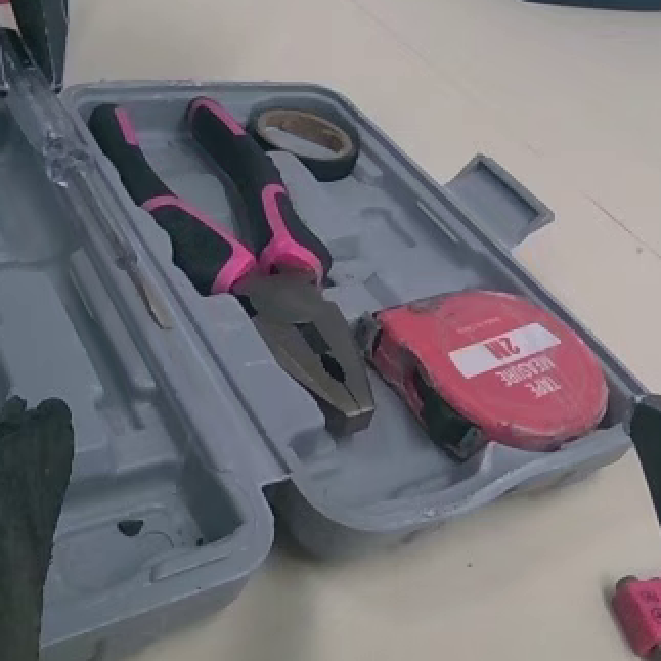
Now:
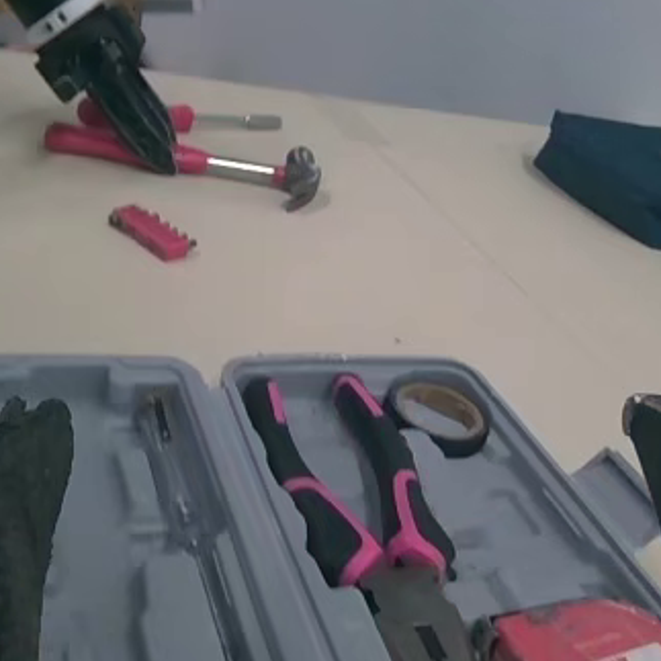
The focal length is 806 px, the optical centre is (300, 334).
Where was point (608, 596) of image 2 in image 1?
[487, 289]
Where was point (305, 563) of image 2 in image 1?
[174, 275]
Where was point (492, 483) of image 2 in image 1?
[365, 203]
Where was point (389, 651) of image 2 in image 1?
[271, 352]
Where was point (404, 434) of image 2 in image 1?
[270, 155]
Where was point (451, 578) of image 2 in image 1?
[329, 284]
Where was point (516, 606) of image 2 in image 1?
[398, 302]
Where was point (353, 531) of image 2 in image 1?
[222, 241]
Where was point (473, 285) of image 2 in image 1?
[332, 29]
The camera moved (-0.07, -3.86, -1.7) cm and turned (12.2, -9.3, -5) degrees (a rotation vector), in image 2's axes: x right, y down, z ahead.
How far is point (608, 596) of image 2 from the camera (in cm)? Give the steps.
Same point in image 1: (487, 289)
Lens distortion: small
Corrected for the turn = (487, 289) rotated by (-12.2, 9.3, 5) degrees = (631, 488)
Shift in y = 488 - 596 = -108 px
Pixels from centre = 488 - 334 = 154 px
Depth = (focal length * move down - pixels from centre * move ahead) / shift = (806 * (-3.86) - 154 * (-1.7)) / (-108) = (-3111.16 - (-261.8)) / (-108) = -2849.36 / (-108) = 26.4 cm
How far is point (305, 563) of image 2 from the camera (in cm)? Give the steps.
Same point in image 1: (174, 275)
Lens distortion: small
Corrected for the turn = (174, 275) rotated by (-12.2, 9.3, 5) degrees = (304, 442)
Shift in y = 442 - 563 = -121 px
Pixels from centre = 442 - 334 = 108 px
Depth = (focal length * move down - pixels from centre * move ahead) / shift = (806 * (-3.86) - 108 * (-1.7)) / (-121) = (-3111.16 - (-183.6)) / (-121) = -2927.56 / (-121) = 24.2 cm
